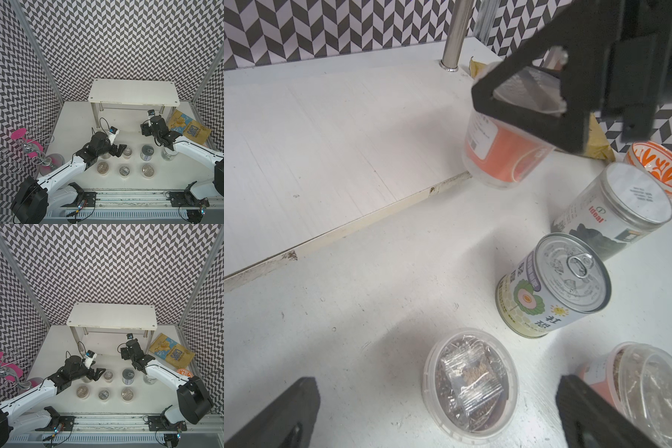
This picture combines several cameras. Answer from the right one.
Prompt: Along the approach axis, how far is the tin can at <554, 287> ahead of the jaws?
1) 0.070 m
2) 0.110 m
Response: 2)

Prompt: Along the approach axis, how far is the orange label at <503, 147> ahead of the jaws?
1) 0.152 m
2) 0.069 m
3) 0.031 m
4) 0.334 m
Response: 1)

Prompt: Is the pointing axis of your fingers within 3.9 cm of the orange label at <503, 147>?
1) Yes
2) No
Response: 2)

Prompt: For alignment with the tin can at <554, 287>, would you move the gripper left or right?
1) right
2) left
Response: 1)

